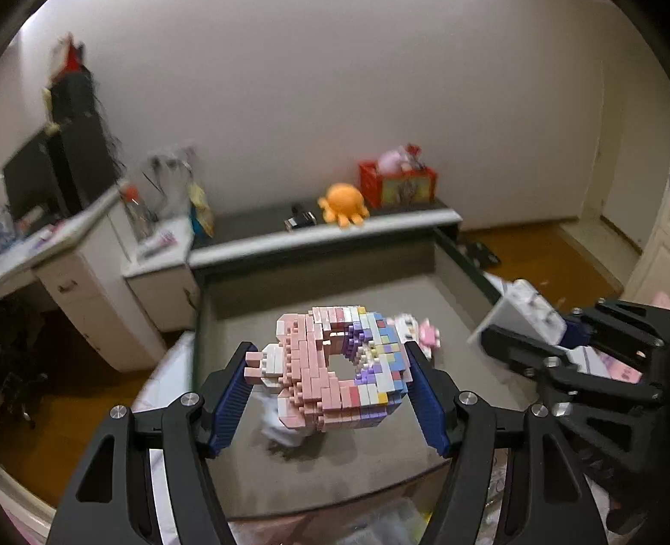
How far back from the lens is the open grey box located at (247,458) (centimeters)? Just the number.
15.8

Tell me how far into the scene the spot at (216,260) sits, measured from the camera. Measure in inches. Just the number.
34.9

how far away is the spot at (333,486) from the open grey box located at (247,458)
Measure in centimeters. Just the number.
6.9

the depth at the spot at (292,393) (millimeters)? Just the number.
87

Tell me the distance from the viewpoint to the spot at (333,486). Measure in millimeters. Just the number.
144

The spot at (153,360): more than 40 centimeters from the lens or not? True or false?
True

